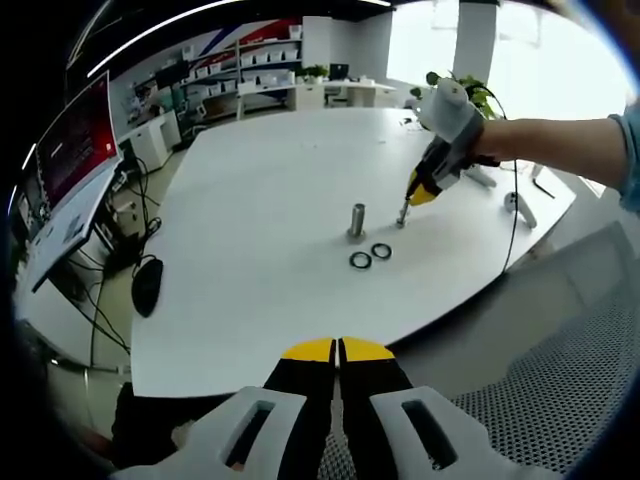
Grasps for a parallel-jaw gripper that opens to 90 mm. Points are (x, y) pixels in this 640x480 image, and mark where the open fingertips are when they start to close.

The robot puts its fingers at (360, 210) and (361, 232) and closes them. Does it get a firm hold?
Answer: Yes

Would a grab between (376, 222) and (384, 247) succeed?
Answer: No

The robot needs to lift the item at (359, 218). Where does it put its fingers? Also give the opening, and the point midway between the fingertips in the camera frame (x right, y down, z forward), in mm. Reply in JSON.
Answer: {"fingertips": [[350, 214], [366, 227]], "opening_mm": 39, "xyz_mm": [40, -36, 335]}

